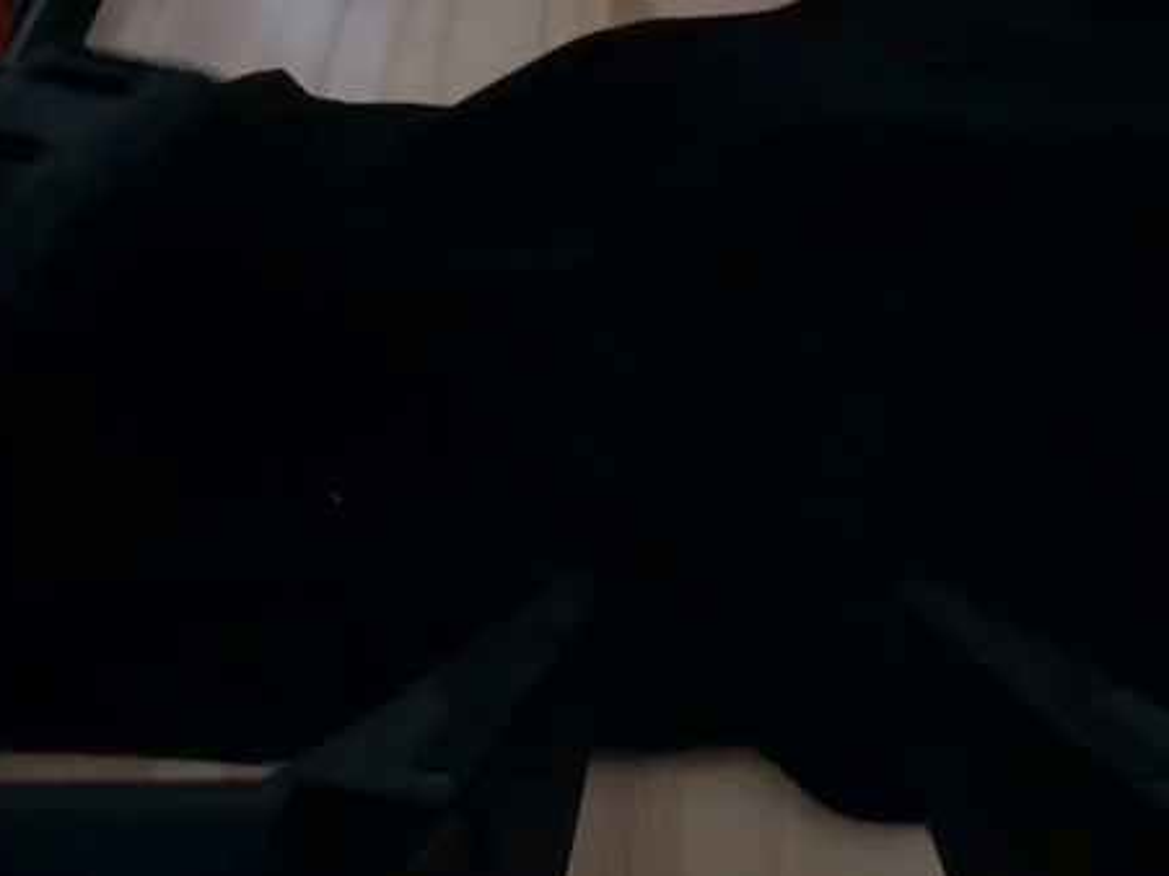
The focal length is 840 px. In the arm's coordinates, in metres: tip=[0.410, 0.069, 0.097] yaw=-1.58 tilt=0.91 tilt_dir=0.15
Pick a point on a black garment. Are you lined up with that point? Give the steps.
Black garment: at (846, 299)
Spot straight below the gripper: (812, 769)
Error right in the picture ≈ 0.020 m
Error up in the picture ≈ 0.124 m
Picture right, in the arm's axes = (cos(yaw), sin(yaw)) = (cos(-1.58), sin(-1.58)) = (-0.009, -1.000)
Picture up, in the arm's axes = (-sin(yaw), cos(yaw)) = (1.000, -0.009)
Move = error right × picture right + error up × picture up = 0.020 × (-0.009, -1.000) + 0.124 × (1.000, -0.009) = (0.124, -0.021) m
Goal = tip + move = (0.410, 0.069) + (0.124, -0.021) = (0.534, 0.048) m
Distance to move = √(0.124² + (-0.021)²) = 0.126 m
Lined up (within 0.02 m)? 0.126 ≥ 0.02, so no
